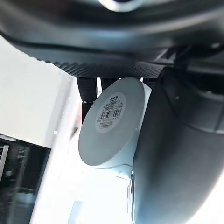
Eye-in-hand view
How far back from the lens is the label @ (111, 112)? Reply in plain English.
Its depth is about 9.8 centimeters.
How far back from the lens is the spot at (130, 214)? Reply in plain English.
Its depth is about 8.1 centimeters.
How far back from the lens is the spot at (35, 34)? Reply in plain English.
Its depth is about 4.9 centimeters.
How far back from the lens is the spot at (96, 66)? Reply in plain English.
Its depth is about 9.3 centimeters.
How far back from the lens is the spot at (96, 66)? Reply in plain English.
Its depth is about 9.3 centimeters.
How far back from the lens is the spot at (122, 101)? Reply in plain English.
Its depth is about 9.4 centimeters.
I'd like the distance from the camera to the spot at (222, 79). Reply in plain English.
The spot at (222, 79) sits about 4.6 centimeters away.
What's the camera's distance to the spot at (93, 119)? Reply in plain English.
11.2 centimeters.
